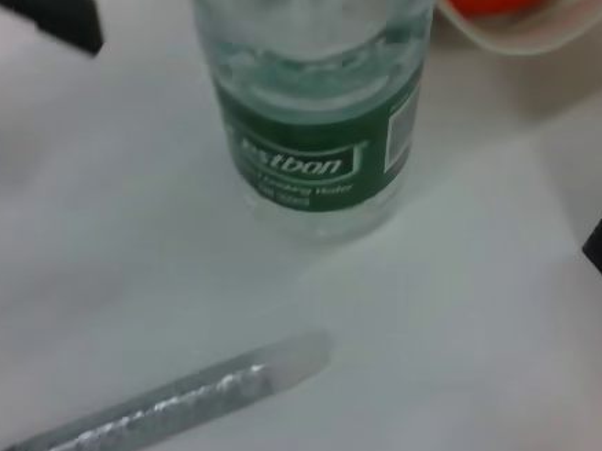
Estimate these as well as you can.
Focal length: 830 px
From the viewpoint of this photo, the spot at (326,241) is 28 cm away.
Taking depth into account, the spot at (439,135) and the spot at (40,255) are 15 cm apart.
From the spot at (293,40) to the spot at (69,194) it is 14 cm.
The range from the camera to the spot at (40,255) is 29 cm.
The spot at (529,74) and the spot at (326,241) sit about 10 cm from each other.
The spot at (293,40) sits 19 cm from the camera.
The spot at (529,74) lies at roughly 31 cm from the camera.
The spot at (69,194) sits 30 cm from the camera.
